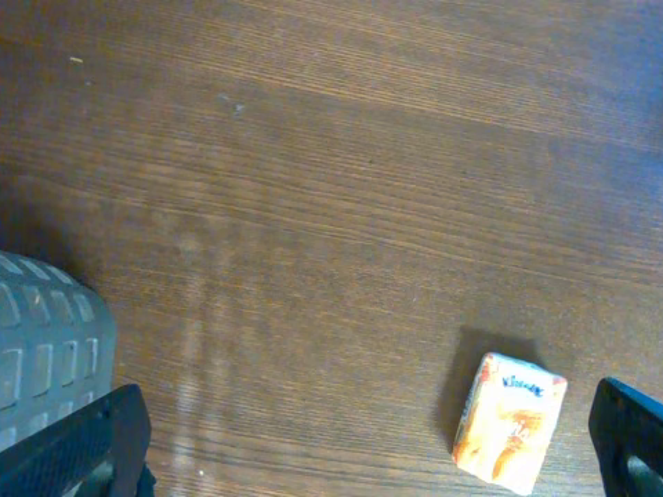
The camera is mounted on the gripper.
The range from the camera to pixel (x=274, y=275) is 0.323 m.
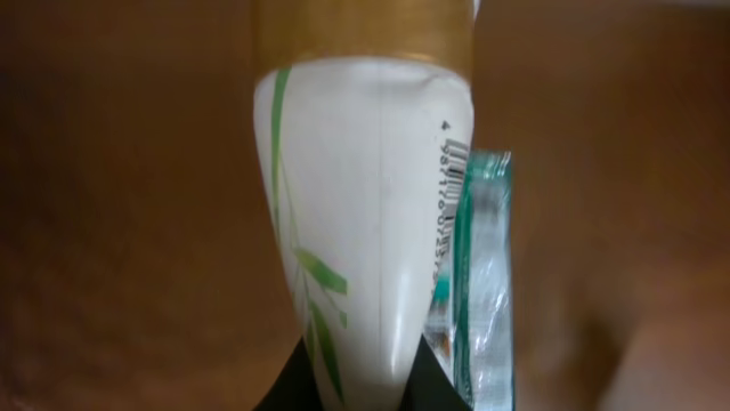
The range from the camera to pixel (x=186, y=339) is 0.308 m.
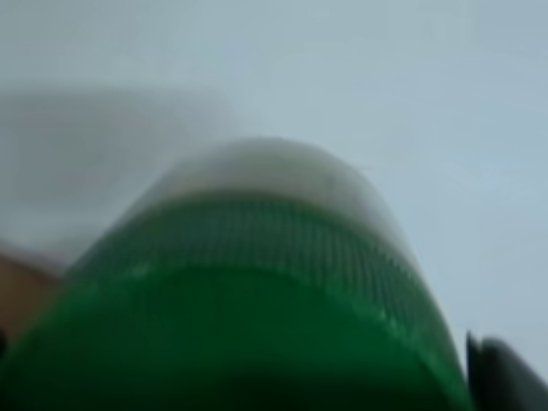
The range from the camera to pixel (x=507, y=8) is 0.219 m.
